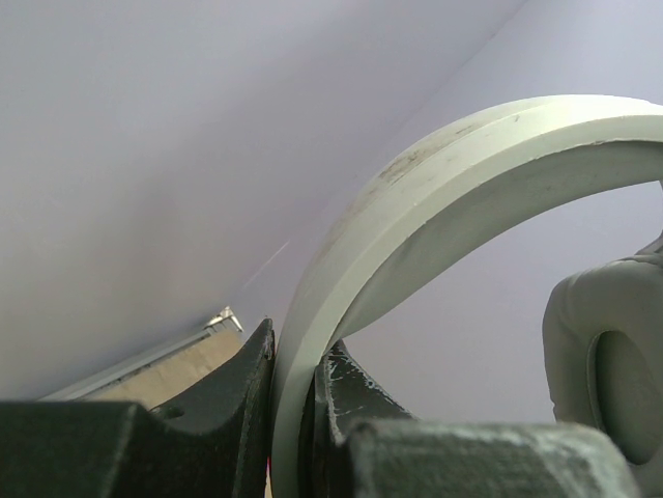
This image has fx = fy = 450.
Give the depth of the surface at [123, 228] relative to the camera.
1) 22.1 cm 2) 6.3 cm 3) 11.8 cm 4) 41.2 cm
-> 4
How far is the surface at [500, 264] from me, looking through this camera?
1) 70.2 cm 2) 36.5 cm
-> 1
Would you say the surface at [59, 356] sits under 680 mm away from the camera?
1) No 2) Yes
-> 2
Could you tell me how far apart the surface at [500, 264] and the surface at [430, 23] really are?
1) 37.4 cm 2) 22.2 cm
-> 1
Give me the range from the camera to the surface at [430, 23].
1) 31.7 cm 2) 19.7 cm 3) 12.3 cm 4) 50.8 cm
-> 4
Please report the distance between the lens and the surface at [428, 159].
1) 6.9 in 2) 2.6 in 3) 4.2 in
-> 3
